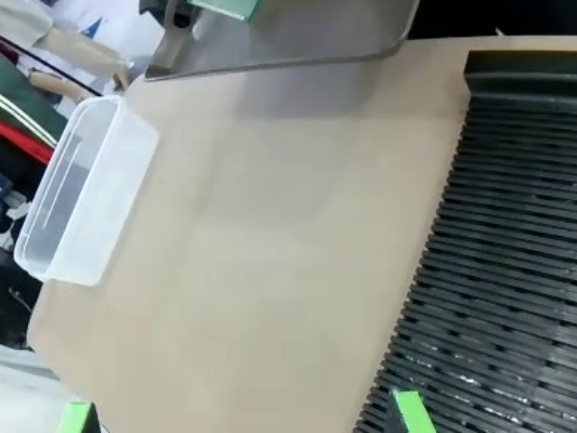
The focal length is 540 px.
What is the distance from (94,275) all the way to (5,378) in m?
1.431

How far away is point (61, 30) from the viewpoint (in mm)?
3048

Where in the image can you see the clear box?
[88,187]

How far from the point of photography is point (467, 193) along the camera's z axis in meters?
0.461

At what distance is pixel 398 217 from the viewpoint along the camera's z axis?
52.4 cm

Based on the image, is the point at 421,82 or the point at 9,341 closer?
the point at 421,82

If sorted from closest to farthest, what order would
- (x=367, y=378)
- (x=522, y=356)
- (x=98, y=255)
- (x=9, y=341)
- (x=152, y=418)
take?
(x=522, y=356), (x=367, y=378), (x=152, y=418), (x=98, y=255), (x=9, y=341)

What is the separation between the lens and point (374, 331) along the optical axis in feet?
1.604

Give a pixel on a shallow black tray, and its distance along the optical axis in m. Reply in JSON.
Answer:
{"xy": [309, 22], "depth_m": 0.564}

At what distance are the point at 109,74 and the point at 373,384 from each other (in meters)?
3.266

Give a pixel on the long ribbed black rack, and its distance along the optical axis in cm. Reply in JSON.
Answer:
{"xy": [531, 276], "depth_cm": 39.4}

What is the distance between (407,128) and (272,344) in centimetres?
27.3

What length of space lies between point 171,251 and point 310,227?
250 millimetres

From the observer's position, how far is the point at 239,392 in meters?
0.567

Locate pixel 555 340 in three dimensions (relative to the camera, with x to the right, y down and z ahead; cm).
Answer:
(20.1, 8.8, 36.0)

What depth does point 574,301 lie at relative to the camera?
1.186ft

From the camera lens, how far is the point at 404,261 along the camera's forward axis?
50.0cm

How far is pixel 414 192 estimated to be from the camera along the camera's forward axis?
1.717 ft

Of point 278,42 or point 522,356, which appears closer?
point 522,356

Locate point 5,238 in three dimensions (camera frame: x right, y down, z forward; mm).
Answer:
(-1125, 72, 1935)
